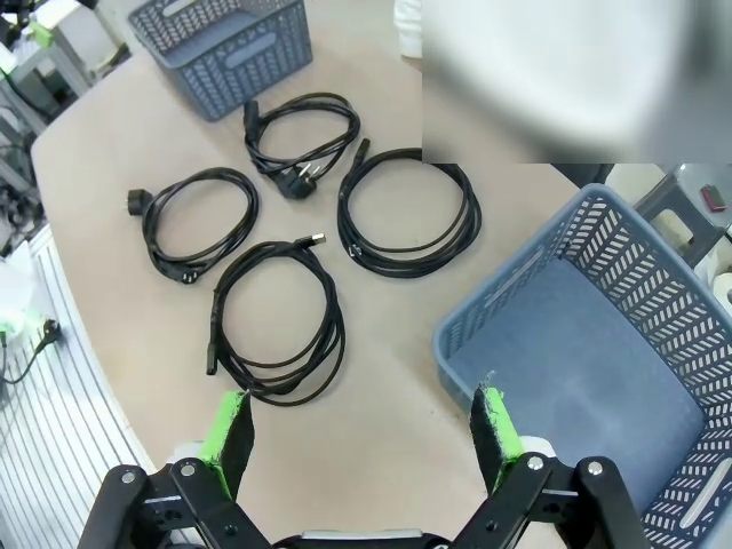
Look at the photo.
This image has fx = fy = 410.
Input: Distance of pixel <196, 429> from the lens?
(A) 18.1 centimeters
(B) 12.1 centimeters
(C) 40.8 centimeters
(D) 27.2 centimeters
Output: C
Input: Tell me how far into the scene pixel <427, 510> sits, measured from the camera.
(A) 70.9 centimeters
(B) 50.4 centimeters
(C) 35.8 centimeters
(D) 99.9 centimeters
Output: C
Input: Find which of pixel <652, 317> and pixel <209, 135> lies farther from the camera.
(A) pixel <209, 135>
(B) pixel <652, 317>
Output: A
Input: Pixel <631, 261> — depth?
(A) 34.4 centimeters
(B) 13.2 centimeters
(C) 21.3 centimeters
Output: A
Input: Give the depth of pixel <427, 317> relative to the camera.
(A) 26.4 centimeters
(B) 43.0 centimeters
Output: B
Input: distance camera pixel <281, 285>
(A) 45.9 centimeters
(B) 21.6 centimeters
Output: A
